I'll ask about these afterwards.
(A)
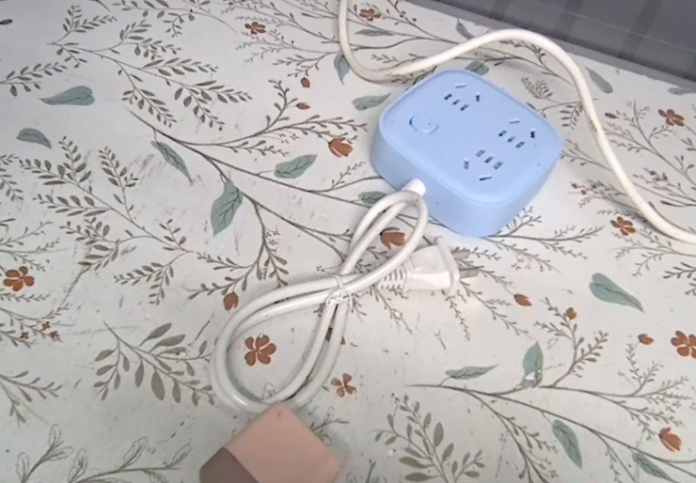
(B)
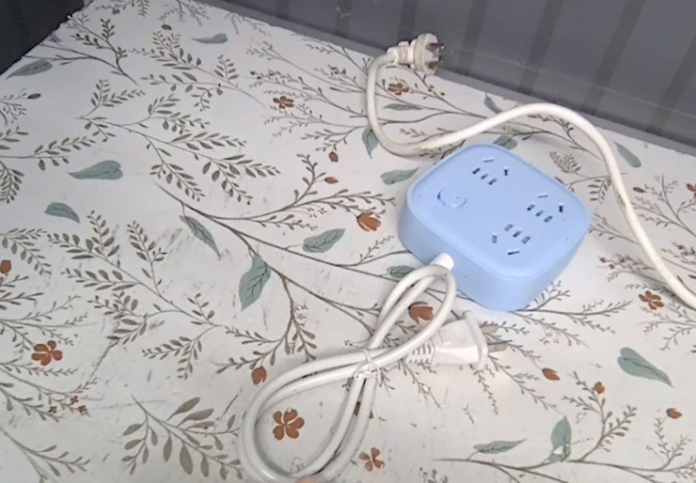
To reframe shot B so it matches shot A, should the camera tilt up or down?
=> down
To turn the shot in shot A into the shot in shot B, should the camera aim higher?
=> yes
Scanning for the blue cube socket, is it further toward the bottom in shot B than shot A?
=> yes
